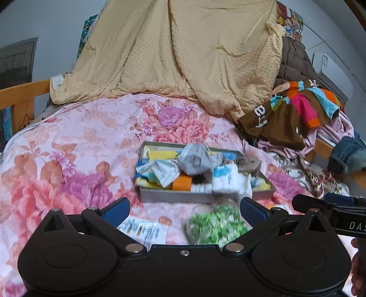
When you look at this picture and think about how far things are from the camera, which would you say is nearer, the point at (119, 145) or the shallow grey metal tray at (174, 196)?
the shallow grey metal tray at (174, 196)

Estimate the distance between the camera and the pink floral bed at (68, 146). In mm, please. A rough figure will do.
roughly 313 millimeters

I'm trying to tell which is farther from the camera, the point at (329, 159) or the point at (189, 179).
the point at (329, 159)

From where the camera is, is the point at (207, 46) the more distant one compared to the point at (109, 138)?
yes

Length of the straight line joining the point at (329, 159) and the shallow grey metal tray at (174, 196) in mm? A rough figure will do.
roughly 532 millimeters

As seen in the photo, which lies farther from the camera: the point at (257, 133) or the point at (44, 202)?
the point at (257, 133)

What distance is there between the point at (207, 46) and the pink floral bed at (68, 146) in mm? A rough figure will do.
roughly 989 millimeters

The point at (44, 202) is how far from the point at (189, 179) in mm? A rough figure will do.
roughly 291 millimeters

